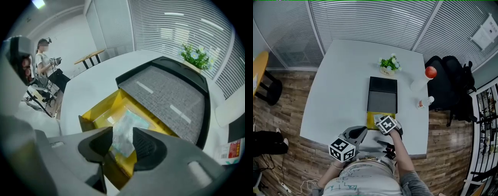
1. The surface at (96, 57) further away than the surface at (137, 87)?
Yes.
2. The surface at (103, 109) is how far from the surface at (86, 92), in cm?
Close to 14.9 cm.
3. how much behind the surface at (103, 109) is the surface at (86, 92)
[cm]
8.5 cm.
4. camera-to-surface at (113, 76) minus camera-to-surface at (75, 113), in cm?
9.8 cm farther.
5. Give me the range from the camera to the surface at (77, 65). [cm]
204.1 cm.
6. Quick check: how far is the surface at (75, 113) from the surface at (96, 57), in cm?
They're about 189.8 cm apart.
